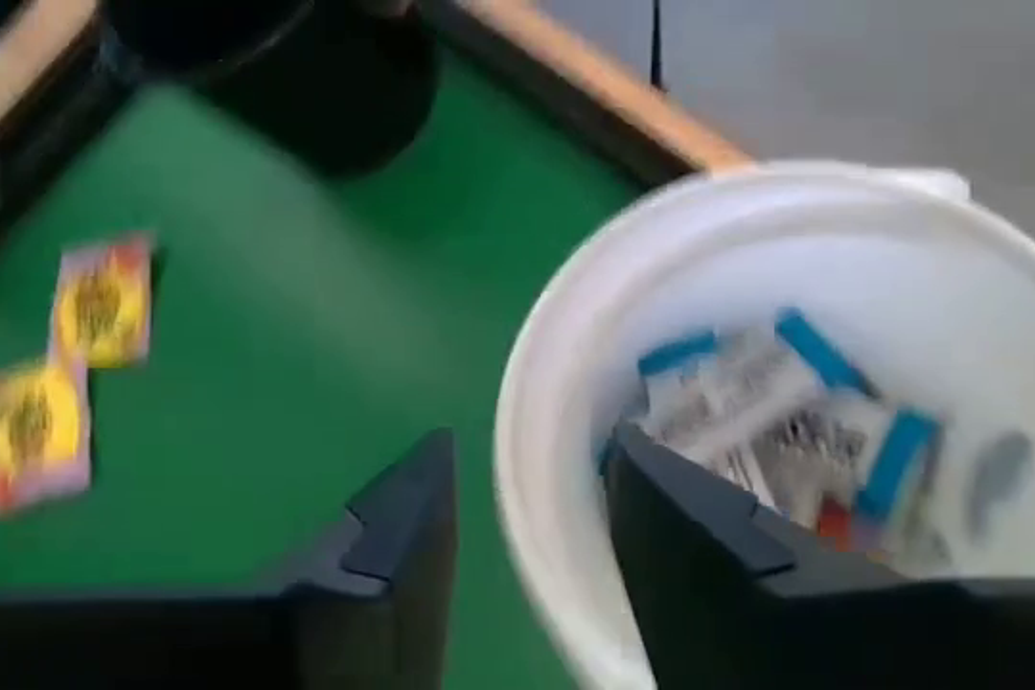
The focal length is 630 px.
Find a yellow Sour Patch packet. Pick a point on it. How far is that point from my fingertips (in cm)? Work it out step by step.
Where the fingertips would meet: at (536, 452), depth ≈ 10.9 cm
Yellow Sour Patch packet: at (39, 390), depth ≈ 39.3 cm
Ahead = object depth − fingertip depth = 39.3 − 10.9 = 28.4 cm
Right of the fingertips ≈ -28.9 cm
Down from the fingertips ≈ 0.9 cm
Total distance = √(ahead² + right² + down²) = √(28.4² + (-28.9)² + 0.9²) = 40.5 cm
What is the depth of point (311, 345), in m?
0.34
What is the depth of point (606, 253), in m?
0.18
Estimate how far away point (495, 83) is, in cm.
34.6
